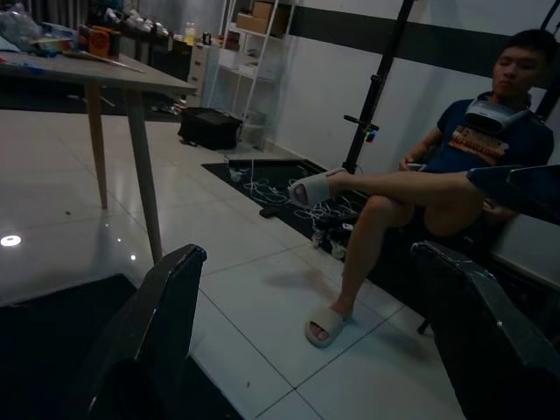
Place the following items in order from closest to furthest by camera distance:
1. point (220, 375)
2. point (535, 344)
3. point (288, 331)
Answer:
point (535, 344) → point (220, 375) → point (288, 331)

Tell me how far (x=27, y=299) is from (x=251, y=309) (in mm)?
695

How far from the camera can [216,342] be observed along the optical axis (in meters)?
1.10

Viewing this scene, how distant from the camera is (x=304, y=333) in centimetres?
123.6

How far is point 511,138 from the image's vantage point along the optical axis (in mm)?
1355

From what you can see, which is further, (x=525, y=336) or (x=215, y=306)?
(x=215, y=306)

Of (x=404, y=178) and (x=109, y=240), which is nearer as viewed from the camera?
(x=404, y=178)

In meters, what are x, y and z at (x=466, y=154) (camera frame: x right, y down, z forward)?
(0.721, -0.209, 1.416)

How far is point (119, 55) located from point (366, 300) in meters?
1.33

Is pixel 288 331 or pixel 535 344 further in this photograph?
pixel 288 331

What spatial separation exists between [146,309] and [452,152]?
1565 mm

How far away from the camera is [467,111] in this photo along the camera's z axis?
138.1 cm

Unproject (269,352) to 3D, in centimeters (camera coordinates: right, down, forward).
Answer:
(-4.9, 45.6, 112.5)

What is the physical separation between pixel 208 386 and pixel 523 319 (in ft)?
3.38

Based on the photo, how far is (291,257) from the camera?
1647mm

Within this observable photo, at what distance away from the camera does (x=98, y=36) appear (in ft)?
3.54

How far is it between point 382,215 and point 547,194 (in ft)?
3.31

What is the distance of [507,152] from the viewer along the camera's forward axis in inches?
53.51

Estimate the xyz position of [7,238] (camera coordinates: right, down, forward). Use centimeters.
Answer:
(-102.4, 11.5, 131.5)

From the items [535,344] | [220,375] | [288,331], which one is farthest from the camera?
[288,331]

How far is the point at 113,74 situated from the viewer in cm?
90.0

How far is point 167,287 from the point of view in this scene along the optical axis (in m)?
0.08

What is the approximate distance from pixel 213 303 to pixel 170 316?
1.25m
